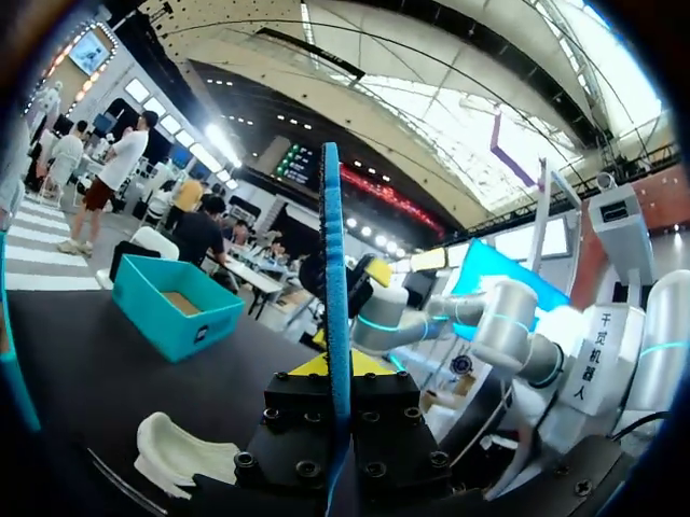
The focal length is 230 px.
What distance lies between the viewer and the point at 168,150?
4374 mm

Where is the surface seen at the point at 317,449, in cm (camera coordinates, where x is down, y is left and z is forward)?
(5.5, 0.7, 5.1)

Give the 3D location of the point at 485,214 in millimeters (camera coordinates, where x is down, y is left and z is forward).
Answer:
(-1345, -3891, 5232)

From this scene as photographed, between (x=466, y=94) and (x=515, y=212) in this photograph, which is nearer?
(x=466, y=94)

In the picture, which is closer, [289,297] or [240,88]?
[289,297]

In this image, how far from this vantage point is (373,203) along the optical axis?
6766 millimetres

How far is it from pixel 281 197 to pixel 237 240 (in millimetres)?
3862

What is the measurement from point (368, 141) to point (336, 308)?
6214 millimetres

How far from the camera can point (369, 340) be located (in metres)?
0.499

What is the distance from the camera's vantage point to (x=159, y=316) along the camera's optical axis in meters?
0.394

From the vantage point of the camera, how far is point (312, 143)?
21.360 ft

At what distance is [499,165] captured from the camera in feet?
12.272

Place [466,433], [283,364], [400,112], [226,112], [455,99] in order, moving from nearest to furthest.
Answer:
[283,364], [466,433], [455,99], [400,112], [226,112]

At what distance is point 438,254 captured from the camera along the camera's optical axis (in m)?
5.404

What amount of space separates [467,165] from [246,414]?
589.6 cm

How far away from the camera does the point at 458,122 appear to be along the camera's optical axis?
3862 millimetres

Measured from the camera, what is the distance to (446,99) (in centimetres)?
364.3

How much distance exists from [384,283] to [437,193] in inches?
245.79

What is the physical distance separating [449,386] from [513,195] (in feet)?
14.282

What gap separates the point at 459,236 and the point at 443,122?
11.086 feet

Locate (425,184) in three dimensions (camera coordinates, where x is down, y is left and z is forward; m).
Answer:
(-2.132, -2.212, 5.573)

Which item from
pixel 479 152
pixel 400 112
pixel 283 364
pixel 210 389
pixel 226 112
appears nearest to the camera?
pixel 210 389

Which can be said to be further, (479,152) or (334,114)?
(334,114)
